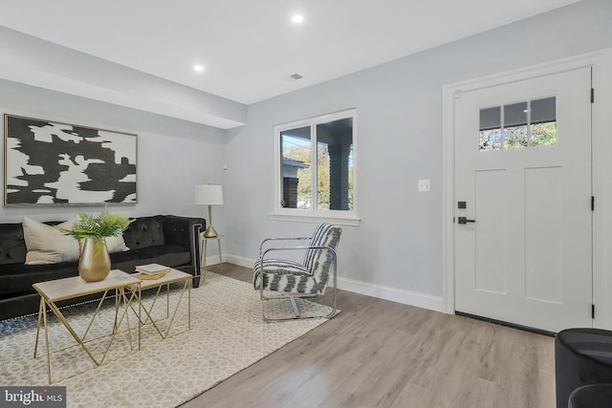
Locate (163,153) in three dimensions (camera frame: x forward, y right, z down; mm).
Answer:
(4238, -2096, -748)

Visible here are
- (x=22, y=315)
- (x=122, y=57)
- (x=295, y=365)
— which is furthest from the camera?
(x=122, y=57)

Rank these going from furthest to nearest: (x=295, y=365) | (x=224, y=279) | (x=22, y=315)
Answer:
1. (x=224, y=279)
2. (x=22, y=315)
3. (x=295, y=365)

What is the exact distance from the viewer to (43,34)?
8.50ft

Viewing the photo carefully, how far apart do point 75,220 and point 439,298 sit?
13.0 ft

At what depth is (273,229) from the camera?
4.29 m

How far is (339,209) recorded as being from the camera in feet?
12.0

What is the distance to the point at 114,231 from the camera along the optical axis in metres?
2.13

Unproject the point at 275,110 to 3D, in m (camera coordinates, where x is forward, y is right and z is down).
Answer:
(4.21, -0.44, -1.37)

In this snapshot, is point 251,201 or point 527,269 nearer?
point 527,269

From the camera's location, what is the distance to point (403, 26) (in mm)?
2479

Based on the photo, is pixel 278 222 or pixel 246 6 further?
pixel 278 222

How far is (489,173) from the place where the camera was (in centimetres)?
255

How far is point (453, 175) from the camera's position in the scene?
2.72m

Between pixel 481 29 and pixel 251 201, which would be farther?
pixel 251 201

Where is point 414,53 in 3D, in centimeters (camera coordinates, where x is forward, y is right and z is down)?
(294, 111, -154)

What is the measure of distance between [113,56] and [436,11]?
123 inches

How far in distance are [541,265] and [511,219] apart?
42cm

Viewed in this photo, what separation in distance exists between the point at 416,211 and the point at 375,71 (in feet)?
5.36

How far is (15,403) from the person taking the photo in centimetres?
157

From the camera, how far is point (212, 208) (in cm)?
484

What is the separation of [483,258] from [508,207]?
495mm

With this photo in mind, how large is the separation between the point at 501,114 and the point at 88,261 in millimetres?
3477
